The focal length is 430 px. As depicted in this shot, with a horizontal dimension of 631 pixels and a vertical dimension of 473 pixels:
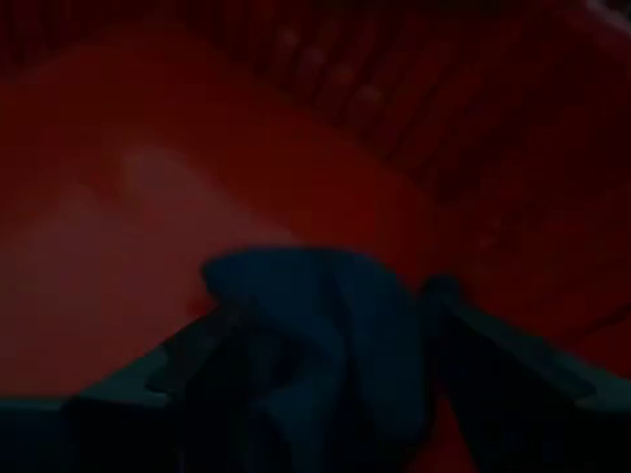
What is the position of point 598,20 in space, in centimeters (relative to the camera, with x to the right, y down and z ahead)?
(18.4, -14.1, 27.6)

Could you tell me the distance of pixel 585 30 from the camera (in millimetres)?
275

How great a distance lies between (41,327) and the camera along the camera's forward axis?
23.6 centimetres

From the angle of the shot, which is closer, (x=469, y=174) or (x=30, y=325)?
(x=30, y=325)

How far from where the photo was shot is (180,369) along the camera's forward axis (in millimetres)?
66

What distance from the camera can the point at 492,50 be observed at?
30.5 centimetres

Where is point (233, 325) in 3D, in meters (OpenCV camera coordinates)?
(-0.016, 0.018, 0.085)

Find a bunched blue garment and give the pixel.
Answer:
(318, 348)

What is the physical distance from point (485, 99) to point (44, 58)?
34.6 centimetres

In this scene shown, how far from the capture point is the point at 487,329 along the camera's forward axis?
0.08 m

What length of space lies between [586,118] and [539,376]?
0.28 metres

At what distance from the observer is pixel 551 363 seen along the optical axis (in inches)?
2.71

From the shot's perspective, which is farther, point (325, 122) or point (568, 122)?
point (325, 122)

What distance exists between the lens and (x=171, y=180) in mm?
316

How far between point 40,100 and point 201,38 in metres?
0.16

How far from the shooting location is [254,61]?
400 mm

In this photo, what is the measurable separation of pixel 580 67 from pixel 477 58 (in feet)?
0.22

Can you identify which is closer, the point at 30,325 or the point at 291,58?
the point at 30,325
